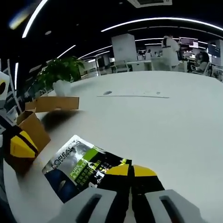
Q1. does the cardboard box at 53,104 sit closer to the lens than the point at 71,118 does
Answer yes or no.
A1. Yes

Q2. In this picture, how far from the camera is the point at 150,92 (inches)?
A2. 13.2 inches

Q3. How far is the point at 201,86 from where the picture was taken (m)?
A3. 0.306 meters

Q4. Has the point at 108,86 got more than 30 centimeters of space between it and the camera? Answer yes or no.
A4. Yes

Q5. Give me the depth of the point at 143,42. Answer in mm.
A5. 4805 millimeters

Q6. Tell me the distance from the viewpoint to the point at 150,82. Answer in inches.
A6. 17.6 inches

